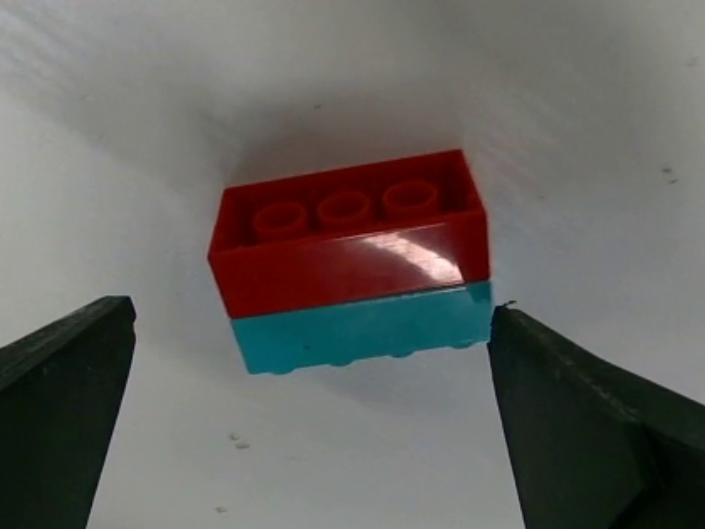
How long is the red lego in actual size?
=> about 62 mm
